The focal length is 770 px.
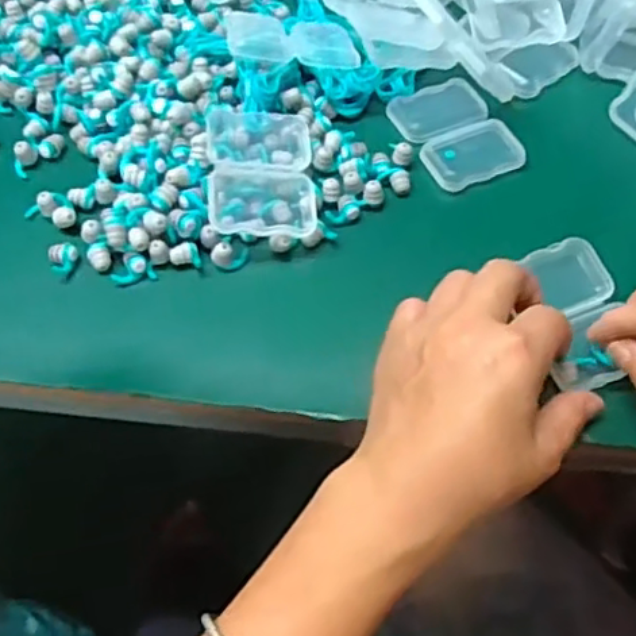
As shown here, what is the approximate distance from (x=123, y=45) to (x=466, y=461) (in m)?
0.31

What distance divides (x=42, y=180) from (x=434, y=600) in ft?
1.72

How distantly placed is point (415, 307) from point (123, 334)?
0.14m

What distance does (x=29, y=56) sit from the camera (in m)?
0.45

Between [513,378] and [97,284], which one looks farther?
[97,284]

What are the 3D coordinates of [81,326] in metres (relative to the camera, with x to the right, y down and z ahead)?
(-0.118, 0.004, 0.384)

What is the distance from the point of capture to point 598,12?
0.47 meters

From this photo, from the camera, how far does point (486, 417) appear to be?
0.973 ft

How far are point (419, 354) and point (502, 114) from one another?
216 millimetres

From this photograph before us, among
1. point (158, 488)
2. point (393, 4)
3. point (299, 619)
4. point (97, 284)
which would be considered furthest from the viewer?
point (158, 488)

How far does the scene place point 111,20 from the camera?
1.503 feet

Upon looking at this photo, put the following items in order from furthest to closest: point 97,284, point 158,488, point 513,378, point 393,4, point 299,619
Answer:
point 158,488 → point 393,4 → point 97,284 → point 513,378 → point 299,619

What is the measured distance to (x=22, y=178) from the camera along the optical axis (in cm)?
43.0

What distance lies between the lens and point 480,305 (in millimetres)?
329

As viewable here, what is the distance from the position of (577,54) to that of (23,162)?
0.34 meters

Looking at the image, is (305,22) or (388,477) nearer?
(388,477)

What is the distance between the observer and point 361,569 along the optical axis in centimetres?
27.9

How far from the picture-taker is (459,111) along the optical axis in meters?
0.46

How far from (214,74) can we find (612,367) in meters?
0.27

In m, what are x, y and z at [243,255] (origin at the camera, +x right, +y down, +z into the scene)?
(-0.039, -0.033, 0.404)

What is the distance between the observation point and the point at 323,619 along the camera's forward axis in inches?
10.75

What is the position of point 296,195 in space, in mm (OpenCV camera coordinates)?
(-12, -67, 417)

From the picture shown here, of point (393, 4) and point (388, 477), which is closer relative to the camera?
point (388, 477)
